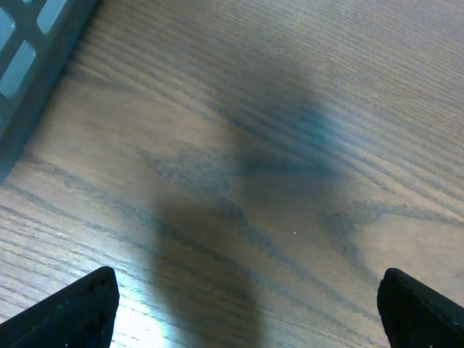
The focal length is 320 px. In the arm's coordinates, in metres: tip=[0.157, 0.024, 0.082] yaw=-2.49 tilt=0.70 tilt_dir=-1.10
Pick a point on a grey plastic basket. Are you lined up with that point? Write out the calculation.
Grey plastic basket: pixel (4, 39)
Spot straight below the gripper: (220, 267)
Error right in the image ≈ -0.099 m
Error up in the image ≈ 0.096 m
Image right, in the arm's axes = (cos(yaw), sin(yaw)) = (cos(-2.49), sin(-2.49)) = (-0.795, -0.606)
Image up, in the arm's axes = (-sin(yaw), cos(yaw)) = (0.606, -0.795)
Move = error right × image right + error up × image up = -0.099 × (-0.795, -0.606) + 0.096 × (0.606, -0.795) = (0.137, -0.016) m
New position = tip + move = (0.157, 0.024) + (0.137, -0.016) = (0.294, 0.008) m
Length of the move = √(0.137² + (-0.016)²) = 0.138 m
Lined up (within 0.02 m)? 0.138 ≥ 0.02, so no
